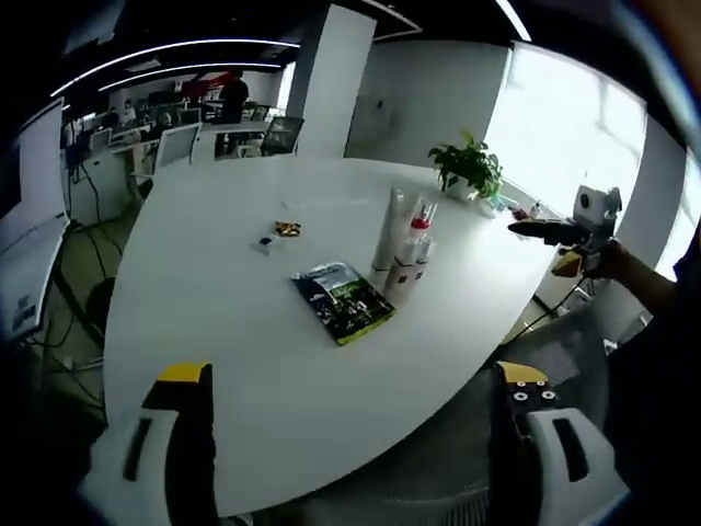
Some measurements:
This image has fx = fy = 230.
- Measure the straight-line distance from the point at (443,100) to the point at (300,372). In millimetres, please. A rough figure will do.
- roughly 3156 millimeters
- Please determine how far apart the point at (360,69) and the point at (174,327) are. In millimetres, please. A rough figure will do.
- roughly 3368 millimeters
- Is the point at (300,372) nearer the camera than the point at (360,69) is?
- yes
